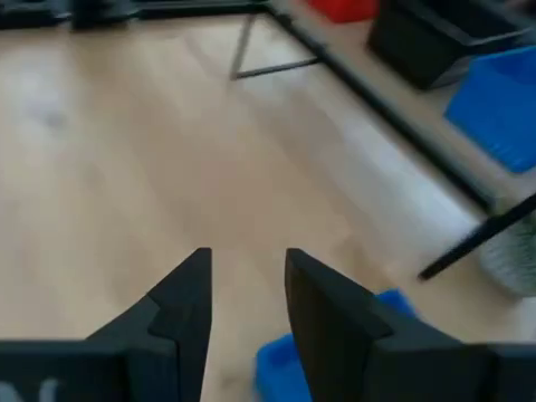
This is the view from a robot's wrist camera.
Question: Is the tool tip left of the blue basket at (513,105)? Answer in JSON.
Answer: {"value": true}

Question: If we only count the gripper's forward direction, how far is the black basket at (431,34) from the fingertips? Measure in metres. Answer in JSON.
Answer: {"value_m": 0.301}

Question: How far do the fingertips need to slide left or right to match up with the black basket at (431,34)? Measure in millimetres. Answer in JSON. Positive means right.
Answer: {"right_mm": 203}

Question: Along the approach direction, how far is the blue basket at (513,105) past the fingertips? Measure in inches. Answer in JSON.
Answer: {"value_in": 9.7}

